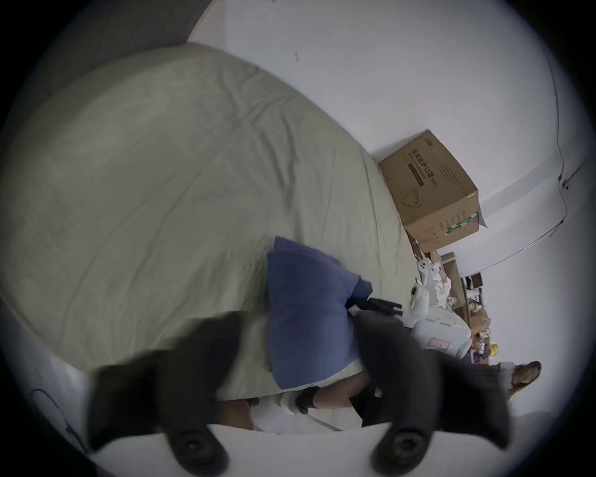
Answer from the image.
the spot at [276, 122] distance from viewpoint - 413 millimetres.
depth at the spot at [380, 174] - 1026 millimetres.
sensor-to-spot at [252, 122] distance - 344 millimetres.
distance the spot at [345, 255] to the spot at [145, 229] - 346 millimetres.
